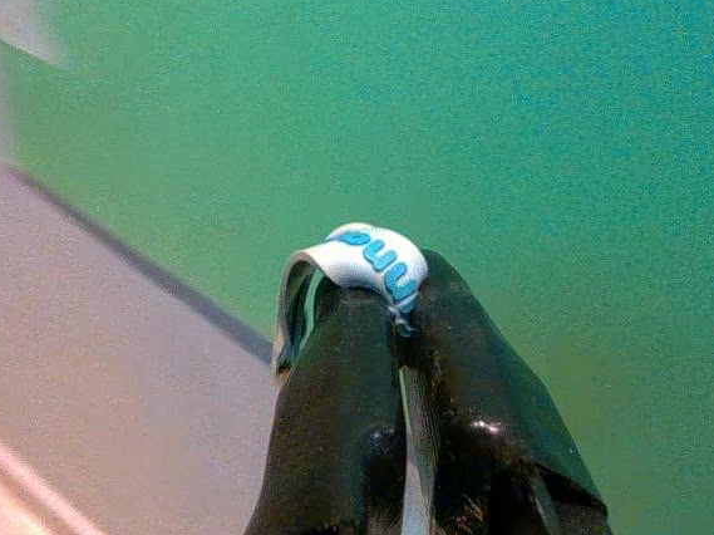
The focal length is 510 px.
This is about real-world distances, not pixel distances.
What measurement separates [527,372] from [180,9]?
8.54 inches

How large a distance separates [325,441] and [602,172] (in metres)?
0.146

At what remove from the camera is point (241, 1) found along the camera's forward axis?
0.200 meters

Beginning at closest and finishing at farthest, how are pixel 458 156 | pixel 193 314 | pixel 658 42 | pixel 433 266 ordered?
pixel 433 266 → pixel 658 42 → pixel 458 156 → pixel 193 314

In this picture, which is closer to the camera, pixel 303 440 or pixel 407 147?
pixel 303 440

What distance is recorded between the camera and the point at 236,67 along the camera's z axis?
8.46 inches

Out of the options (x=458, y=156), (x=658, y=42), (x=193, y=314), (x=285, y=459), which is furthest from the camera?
(x=193, y=314)

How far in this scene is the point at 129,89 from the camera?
0.252 metres

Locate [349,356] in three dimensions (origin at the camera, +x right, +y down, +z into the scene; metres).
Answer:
(-0.001, 0.012, 0.067)

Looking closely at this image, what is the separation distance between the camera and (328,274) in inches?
3.27

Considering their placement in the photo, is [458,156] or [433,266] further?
[458,156]

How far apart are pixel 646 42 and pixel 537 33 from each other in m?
0.031

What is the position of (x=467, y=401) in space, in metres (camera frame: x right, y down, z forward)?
(0.013, 0.016, 0.063)

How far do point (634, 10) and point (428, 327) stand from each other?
0.130m

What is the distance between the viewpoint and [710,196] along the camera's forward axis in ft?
0.510

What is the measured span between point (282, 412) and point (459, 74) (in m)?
0.145

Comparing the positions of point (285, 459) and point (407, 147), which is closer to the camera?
point (285, 459)

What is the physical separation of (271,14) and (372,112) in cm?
5.6

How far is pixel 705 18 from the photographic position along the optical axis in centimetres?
13.9

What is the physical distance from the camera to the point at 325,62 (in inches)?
7.69

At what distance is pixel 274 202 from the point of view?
0.782 feet

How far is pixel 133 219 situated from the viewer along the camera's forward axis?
0.303 m

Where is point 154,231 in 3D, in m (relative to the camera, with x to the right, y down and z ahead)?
(-0.119, -0.021, 0.298)
